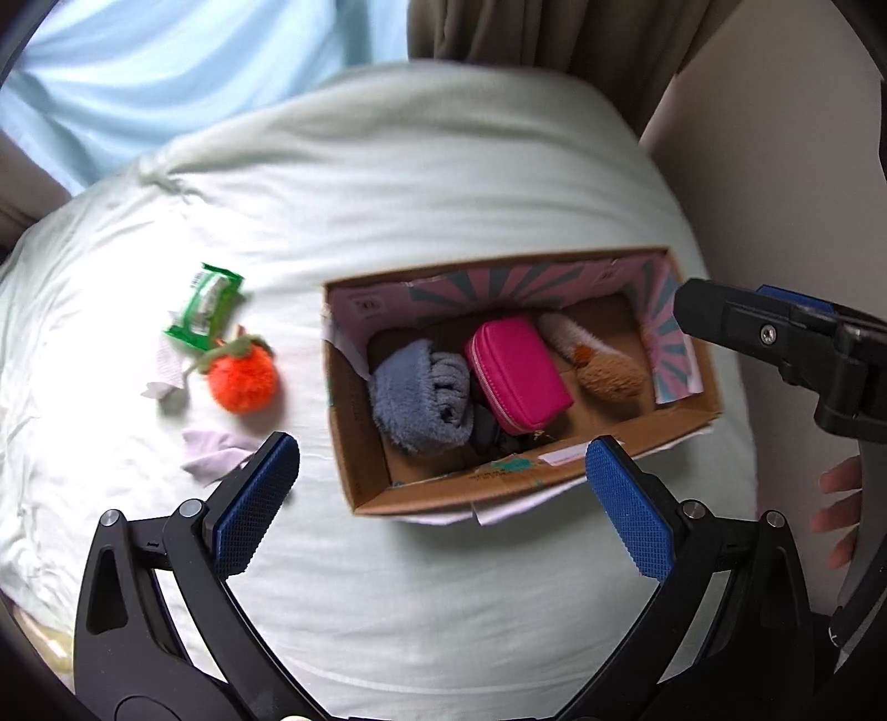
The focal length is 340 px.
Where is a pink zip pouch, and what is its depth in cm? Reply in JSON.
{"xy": [509, 359], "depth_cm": 27.3}
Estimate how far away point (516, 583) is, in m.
0.259
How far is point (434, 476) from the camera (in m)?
0.282
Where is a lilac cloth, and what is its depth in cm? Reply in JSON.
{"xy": [214, 454], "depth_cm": 27.4}
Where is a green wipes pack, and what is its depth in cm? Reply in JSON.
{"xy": [201, 319], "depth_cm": 28.9}
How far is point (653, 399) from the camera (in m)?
0.307
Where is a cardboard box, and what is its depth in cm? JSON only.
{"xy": [620, 294], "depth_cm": 33.6}
